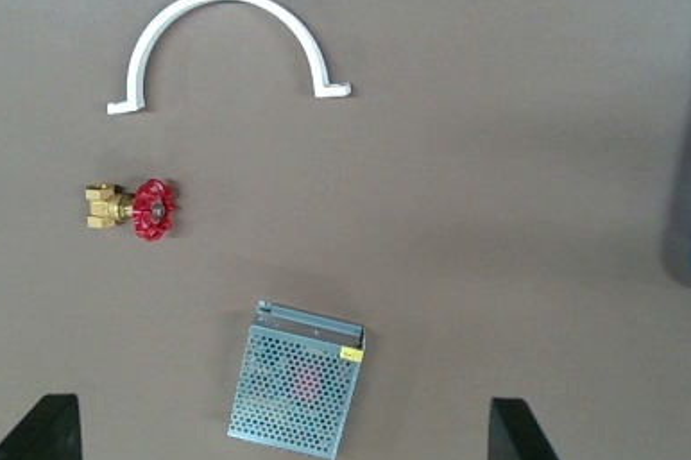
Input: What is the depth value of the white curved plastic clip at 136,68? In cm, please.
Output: The distance between the camera and the white curved plastic clip at 136,68 comes out to 56cm.
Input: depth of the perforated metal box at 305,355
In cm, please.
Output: From the lens, the perforated metal box at 305,355 is about 59cm away.
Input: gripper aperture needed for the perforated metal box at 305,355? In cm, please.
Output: The span of the perforated metal box at 305,355 from edge to edge is 10cm.
